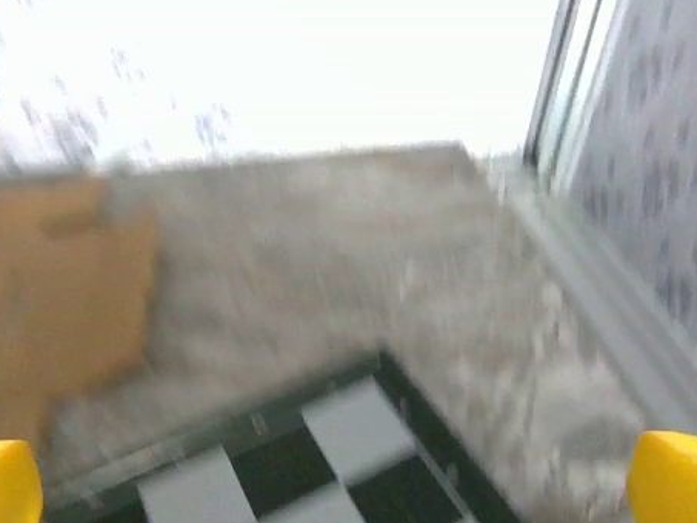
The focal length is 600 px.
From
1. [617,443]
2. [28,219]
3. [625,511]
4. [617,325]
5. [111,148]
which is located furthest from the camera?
[111,148]

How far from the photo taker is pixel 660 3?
432 millimetres

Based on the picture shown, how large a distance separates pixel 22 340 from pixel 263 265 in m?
0.17

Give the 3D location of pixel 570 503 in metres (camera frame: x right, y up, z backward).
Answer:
(0.111, -0.121, -0.307)

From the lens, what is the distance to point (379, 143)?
1.839 ft

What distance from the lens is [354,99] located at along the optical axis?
52.5 centimetres

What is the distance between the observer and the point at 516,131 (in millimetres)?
583

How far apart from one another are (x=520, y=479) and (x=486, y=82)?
1.170 feet

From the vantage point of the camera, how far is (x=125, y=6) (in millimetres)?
435

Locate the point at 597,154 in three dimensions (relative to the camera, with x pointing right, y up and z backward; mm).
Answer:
(220, 95, -533)

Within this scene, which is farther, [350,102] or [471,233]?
[350,102]

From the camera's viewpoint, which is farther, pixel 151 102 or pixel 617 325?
pixel 151 102

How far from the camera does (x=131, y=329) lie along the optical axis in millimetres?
384

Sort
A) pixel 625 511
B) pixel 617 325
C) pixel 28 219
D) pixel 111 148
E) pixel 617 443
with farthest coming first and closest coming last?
pixel 111 148 > pixel 28 219 > pixel 617 325 > pixel 617 443 > pixel 625 511

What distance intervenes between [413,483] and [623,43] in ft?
1.29

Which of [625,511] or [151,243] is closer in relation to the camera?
[625,511]

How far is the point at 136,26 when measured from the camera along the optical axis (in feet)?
1.47

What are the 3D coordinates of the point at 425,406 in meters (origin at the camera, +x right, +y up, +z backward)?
(0.037, -0.071, -0.299)

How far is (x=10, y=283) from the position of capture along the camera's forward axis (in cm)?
41.2

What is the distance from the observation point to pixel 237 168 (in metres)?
0.53

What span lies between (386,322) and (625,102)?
0.28m

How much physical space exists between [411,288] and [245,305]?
0.376 ft

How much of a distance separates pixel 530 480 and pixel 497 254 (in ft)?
0.59
